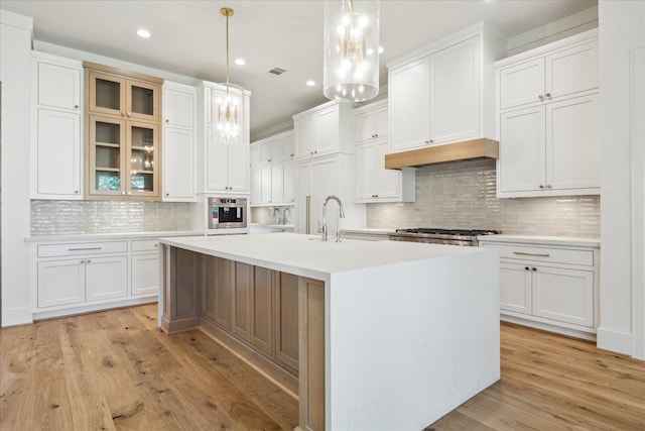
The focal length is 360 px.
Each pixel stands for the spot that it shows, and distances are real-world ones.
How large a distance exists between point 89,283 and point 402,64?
4391mm

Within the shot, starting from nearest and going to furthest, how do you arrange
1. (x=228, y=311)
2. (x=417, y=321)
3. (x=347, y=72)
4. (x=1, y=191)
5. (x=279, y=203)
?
1. (x=417, y=321)
2. (x=347, y=72)
3. (x=228, y=311)
4. (x=1, y=191)
5. (x=279, y=203)

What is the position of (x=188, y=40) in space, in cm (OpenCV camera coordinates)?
(-147, -192, 398)

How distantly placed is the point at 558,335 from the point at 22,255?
200 inches

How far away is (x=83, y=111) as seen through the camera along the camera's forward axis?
407 centimetres

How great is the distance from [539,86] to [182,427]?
12.9ft

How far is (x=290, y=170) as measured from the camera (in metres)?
6.62

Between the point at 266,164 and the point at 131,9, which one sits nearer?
the point at 131,9

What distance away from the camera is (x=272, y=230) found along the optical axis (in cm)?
716

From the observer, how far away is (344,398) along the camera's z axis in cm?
140

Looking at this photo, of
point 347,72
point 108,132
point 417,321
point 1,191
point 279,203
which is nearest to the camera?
point 417,321

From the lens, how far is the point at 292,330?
2125 millimetres

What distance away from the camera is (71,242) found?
383 cm

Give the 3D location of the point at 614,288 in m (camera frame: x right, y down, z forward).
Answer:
(2.21, 0.55, 2.73)

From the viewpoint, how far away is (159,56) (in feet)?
14.3

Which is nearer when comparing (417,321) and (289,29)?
(417,321)

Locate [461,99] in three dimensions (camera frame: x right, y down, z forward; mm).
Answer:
(1474, -1233, 3842)

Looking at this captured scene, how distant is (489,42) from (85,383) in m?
4.53

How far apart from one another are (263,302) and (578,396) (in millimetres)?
1962

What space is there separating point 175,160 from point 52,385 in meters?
3.07

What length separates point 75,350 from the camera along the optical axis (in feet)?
9.37

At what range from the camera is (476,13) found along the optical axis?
137 inches
